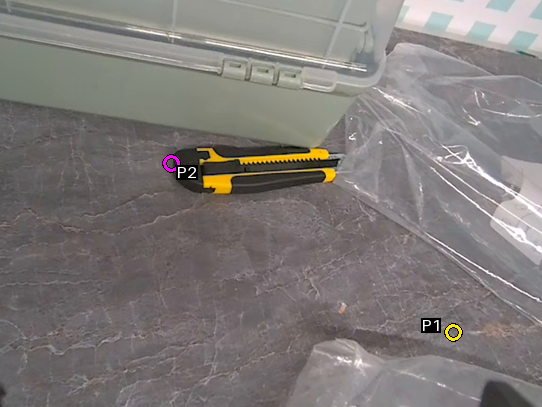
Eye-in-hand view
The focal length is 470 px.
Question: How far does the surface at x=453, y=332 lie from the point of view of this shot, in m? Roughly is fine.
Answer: 0.40 metres

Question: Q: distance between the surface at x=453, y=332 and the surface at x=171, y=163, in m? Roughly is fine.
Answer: 0.26 metres

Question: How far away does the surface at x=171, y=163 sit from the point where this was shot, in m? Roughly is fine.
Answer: 0.40 metres

